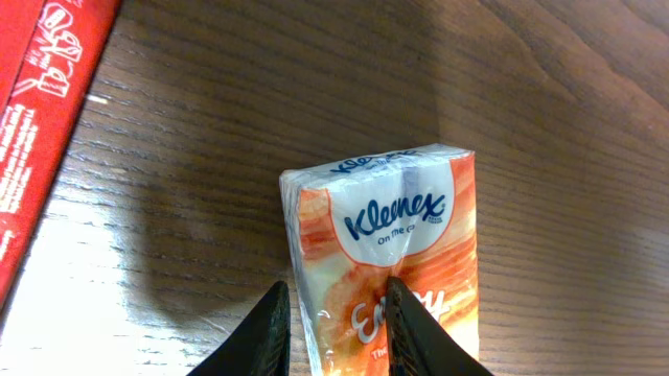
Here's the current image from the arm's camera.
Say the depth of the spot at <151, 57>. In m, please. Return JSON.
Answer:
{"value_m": 0.083}
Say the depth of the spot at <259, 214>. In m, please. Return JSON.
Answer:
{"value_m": 0.099}
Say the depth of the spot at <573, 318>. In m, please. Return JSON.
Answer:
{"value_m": 0.161}
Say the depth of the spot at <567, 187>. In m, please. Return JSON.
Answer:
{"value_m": 0.145}
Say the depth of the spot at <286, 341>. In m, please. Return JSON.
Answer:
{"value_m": 0.091}
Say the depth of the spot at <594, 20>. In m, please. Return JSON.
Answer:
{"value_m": 0.136}
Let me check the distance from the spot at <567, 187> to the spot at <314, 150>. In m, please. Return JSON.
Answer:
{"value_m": 0.116}
